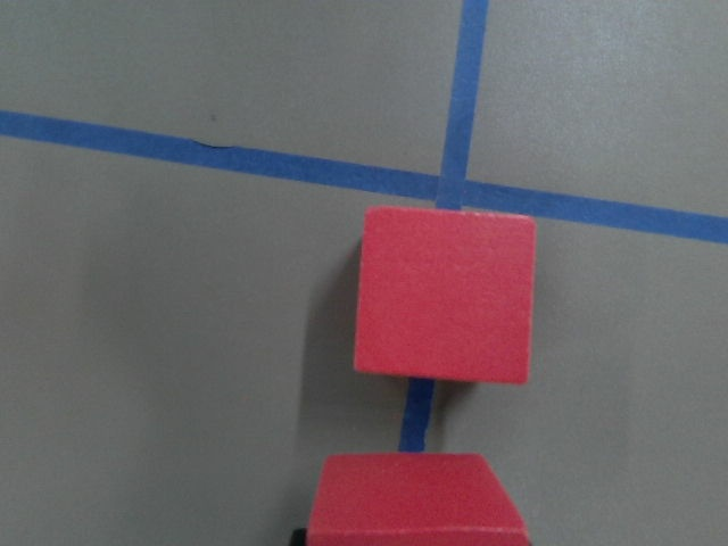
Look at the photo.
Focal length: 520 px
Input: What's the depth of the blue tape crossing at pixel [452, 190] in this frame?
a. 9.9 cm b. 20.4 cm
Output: b
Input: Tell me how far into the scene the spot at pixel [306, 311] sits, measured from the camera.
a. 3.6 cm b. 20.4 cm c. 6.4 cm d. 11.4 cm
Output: b
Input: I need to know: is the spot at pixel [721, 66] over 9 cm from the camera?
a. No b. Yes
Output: b
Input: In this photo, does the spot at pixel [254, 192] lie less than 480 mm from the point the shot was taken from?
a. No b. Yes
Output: b
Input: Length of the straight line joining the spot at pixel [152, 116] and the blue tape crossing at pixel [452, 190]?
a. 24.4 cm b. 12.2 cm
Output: b
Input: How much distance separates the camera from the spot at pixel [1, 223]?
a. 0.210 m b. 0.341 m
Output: a
